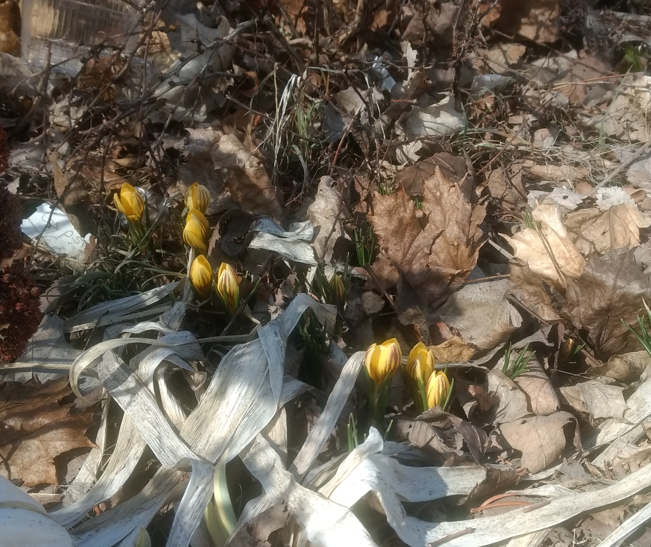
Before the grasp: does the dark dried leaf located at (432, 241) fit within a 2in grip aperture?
no
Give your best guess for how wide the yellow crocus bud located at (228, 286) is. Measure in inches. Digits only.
0.7
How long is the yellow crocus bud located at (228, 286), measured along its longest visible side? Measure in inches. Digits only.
1.7
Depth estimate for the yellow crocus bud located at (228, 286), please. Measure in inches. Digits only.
23.4
